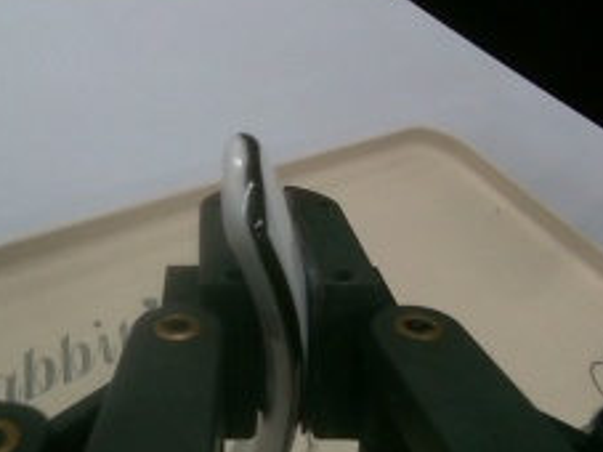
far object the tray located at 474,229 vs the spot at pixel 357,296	The tray located at 474,229.
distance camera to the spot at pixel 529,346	29 cm.
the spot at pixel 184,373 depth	6 cm.
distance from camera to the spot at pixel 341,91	41 cm.
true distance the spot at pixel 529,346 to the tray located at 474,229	8 cm.
